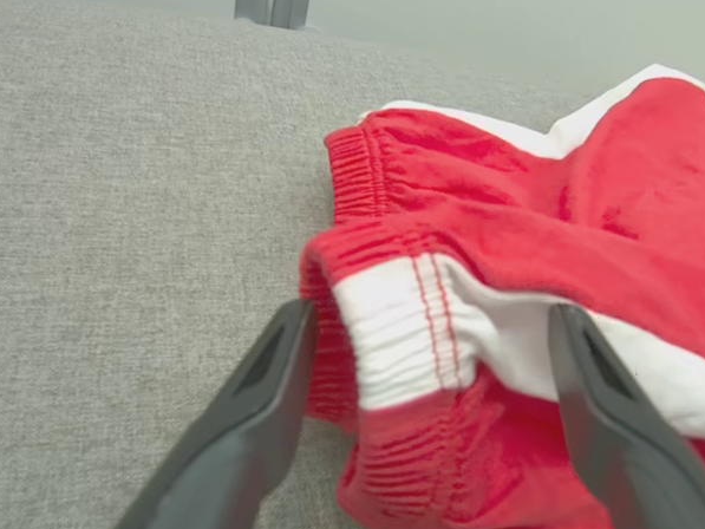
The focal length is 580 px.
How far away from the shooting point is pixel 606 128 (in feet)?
0.801

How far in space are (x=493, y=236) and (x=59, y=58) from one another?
0.743 feet

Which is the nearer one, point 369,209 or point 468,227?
point 468,227

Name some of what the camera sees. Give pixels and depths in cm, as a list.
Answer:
- shorts [657, 169]: 23.0 cm

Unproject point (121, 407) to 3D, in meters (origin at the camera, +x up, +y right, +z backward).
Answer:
(-0.035, -0.057, -0.146)

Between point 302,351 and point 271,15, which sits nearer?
point 302,351

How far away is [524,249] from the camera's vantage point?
10.8 centimetres

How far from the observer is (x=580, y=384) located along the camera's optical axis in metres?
0.082

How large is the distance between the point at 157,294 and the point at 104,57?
5.75 inches

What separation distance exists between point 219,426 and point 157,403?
7.9 cm

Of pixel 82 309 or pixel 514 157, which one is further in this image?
pixel 514 157

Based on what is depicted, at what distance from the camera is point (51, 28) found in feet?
0.920

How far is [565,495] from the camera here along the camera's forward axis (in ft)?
0.386

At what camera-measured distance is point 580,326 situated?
0.093 metres

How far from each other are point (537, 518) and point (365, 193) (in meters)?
0.106

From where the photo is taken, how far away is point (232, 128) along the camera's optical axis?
24.0 centimetres

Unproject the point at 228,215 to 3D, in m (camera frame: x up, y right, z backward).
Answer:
(0.017, -0.042, -0.202)

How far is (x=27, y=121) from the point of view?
0.714 ft
